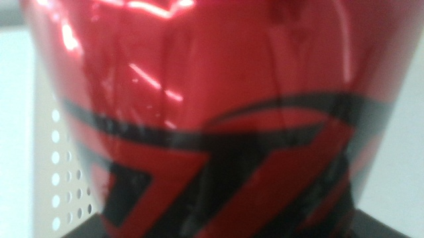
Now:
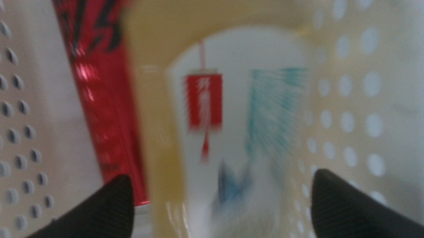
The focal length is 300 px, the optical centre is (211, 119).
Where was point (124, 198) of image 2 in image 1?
on the gripper
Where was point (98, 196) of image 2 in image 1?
on the gripper
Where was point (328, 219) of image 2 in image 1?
on the gripper
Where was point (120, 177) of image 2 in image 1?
on the gripper
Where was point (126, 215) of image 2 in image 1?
on the gripper
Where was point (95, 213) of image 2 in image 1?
on the gripper
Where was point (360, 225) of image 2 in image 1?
on the gripper
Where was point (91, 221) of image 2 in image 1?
on the gripper
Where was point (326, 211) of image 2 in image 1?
on the gripper
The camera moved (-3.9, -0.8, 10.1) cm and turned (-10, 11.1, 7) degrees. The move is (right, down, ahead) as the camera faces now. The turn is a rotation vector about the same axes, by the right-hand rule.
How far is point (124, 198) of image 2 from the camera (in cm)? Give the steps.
Same point in image 1: it moves with the camera, so can't triangulate
Depth ≈ 11.1 cm
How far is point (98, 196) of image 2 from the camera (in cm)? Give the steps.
Same point in image 1: it moves with the camera, so can't triangulate
Depth ≈ 9.9 cm
